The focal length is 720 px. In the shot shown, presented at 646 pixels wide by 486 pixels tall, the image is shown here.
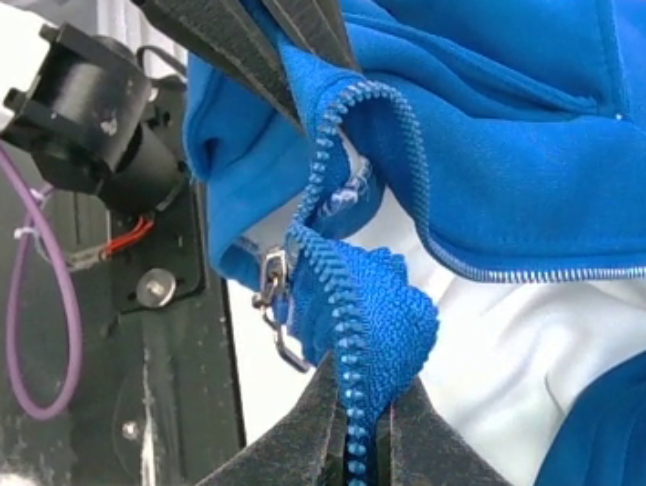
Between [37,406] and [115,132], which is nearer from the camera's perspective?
[115,132]

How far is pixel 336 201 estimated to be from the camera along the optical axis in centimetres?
15.0

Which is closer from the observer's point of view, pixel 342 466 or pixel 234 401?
pixel 342 466

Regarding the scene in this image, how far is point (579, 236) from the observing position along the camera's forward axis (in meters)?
0.224

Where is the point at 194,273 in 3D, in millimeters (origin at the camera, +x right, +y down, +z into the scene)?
(-90, 22, 525)

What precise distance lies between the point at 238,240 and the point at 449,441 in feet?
0.786

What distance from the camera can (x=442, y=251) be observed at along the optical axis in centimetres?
19.3

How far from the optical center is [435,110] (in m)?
0.200

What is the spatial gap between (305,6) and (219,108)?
115 mm

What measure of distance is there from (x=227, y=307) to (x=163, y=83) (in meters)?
0.203

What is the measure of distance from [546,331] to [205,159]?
206mm

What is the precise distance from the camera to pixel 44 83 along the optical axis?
1.438 ft

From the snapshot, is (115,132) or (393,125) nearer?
(393,125)

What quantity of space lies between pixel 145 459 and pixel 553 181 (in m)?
0.369

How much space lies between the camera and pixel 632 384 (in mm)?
354

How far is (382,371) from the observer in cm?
11.1

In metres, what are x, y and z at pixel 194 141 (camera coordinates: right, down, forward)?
(-0.049, -0.039, 0.284)

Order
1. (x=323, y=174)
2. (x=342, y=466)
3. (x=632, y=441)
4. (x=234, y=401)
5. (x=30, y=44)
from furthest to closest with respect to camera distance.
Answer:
(x=234, y=401), (x=30, y=44), (x=632, y=441), (x=323, y=174), (x=342, y=466)

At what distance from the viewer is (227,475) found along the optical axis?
8.5cm

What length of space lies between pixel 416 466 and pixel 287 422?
0.026 meters

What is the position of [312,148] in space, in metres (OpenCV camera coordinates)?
(-0.002, -0.019, 0.144)

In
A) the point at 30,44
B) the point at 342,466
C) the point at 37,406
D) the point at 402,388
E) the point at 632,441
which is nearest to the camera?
the point at 342,466

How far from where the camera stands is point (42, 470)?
509 millimetres
